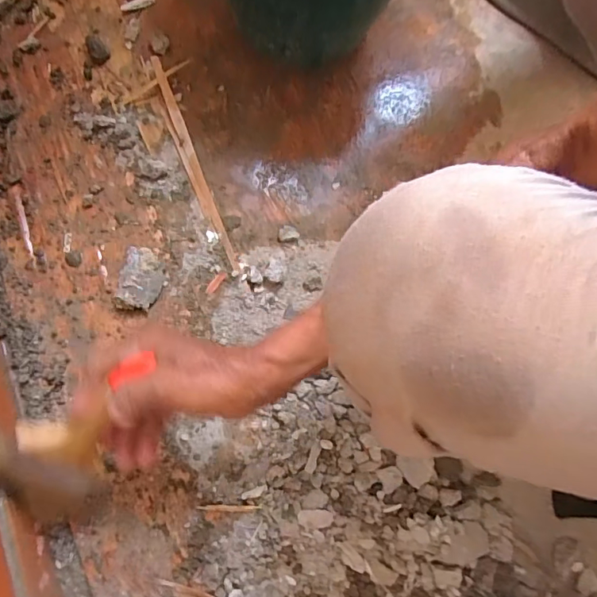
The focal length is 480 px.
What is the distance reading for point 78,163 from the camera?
20.26 inches

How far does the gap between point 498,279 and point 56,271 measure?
1.477 ft

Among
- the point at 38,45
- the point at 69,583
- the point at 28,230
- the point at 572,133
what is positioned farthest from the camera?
the point at 38,45

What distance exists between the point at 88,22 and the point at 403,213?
553mm

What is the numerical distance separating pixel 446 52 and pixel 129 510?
0.625m

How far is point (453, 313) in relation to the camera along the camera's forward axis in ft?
0.577

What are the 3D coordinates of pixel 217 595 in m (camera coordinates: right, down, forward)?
(-0.075, 0.270, 0.428)

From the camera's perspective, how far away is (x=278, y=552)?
0.441 metres

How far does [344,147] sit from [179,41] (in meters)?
0.229

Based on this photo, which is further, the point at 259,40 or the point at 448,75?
the point at 448,75

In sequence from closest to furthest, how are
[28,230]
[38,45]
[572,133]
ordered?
[572,133] < [28,230] < [38,45]

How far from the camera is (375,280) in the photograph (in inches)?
7.49

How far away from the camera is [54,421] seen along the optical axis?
17.78 inches

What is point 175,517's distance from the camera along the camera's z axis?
1.470ft

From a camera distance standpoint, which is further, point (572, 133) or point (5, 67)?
point (5, 67)

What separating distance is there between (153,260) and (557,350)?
1.299 ft

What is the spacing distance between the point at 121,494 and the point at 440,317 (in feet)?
1.288

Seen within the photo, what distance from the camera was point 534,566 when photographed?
47.5 centimetres

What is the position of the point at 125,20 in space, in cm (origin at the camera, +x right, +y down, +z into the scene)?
(-20.6, -32.9, 56.0)

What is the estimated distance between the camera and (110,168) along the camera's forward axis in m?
0.517

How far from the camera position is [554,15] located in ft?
1.968

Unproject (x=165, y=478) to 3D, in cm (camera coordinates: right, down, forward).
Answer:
(-12.9, 17.4, 45.2)

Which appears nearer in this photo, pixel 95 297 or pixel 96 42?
pixel 95 297
